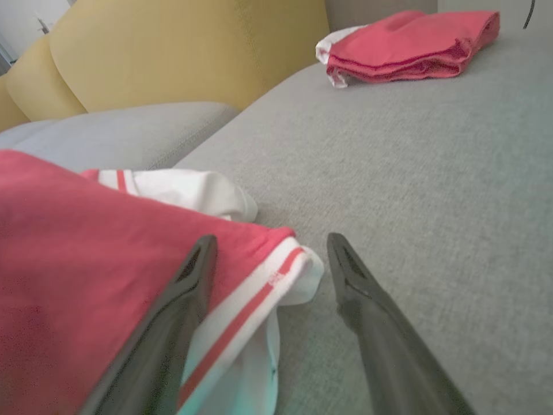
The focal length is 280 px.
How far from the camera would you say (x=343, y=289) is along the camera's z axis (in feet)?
0.28

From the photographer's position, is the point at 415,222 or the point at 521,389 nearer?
the point at 521,389

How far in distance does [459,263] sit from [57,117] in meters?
1.97

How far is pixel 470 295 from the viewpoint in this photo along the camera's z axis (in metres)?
0.11

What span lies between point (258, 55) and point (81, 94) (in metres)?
1.03

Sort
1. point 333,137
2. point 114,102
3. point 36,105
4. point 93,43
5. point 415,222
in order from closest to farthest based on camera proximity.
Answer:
point 415,222 < point 333,137 < point 93,43 < point 114,102 < point 36,105

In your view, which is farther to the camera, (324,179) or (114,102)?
(114,102)

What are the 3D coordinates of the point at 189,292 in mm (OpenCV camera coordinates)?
(-24, 24, 77)

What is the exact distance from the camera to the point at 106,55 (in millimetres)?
866

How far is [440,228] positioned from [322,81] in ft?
0.95

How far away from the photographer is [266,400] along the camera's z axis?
0.337ft

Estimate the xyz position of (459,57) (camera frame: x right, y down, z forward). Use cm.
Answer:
(16.5, -13.5, 25.5)

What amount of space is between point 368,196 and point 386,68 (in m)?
0.19

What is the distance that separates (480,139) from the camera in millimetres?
184

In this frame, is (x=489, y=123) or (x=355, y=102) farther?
(x=355, y=102)

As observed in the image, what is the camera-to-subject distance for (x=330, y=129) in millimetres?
252

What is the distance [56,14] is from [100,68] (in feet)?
3.21

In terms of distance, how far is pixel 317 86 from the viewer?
36.6cm

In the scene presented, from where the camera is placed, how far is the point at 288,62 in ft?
2.04

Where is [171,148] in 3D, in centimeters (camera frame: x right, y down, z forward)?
(-18.5, -10.4, 50.0)

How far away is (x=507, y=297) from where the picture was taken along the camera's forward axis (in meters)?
0.11

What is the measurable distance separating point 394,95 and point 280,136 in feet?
0.37

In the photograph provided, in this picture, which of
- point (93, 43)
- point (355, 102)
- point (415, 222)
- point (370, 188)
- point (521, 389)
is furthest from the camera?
point (93, 43)
